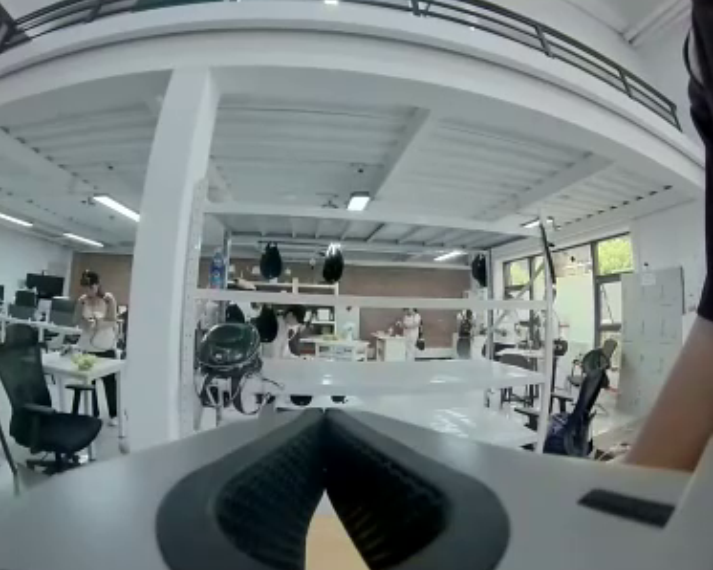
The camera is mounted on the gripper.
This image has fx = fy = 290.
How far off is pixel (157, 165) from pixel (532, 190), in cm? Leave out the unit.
394.5

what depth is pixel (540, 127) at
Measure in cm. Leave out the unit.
177.2

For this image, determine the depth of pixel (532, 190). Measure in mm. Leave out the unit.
3341

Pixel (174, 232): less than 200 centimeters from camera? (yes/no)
Yes.

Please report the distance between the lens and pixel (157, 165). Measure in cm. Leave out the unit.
112.6

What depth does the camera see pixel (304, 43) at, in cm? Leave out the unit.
130.0

